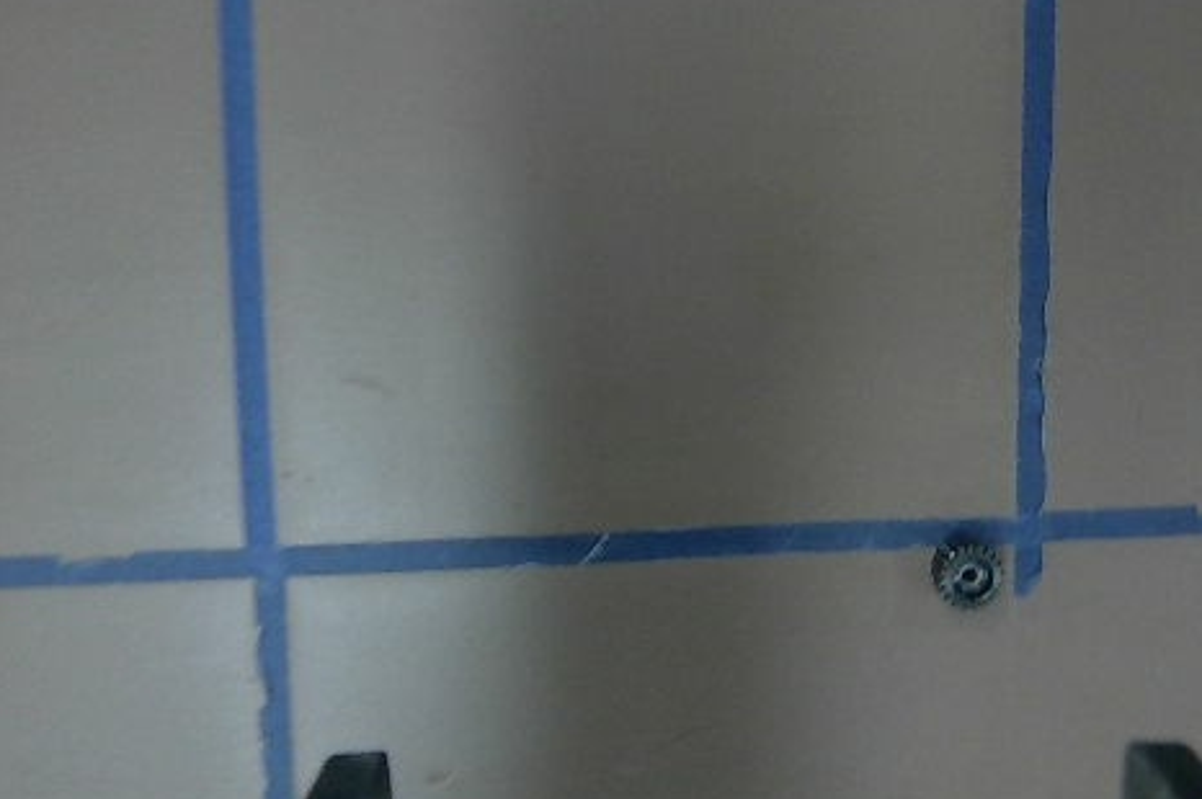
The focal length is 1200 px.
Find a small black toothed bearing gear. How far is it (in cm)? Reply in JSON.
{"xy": [968, 570], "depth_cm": 38.6}
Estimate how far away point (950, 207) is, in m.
0.375
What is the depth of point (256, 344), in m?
0.372
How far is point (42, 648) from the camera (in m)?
0.379
